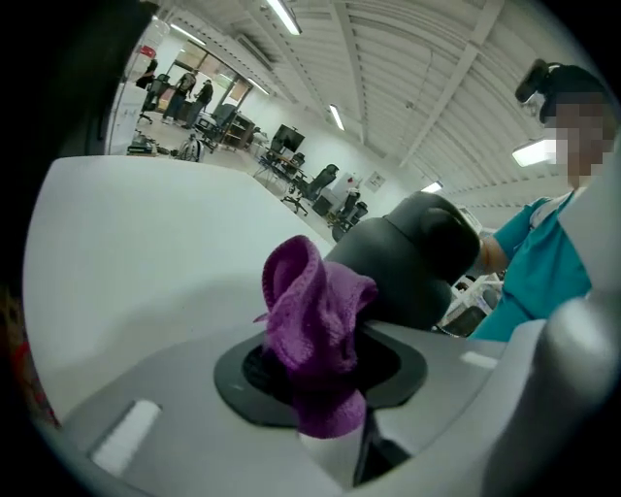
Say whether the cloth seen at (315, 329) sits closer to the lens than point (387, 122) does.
Yep
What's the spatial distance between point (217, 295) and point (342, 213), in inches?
155
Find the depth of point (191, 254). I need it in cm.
16
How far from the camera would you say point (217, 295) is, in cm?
15
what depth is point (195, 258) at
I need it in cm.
17
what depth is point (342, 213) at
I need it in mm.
3871
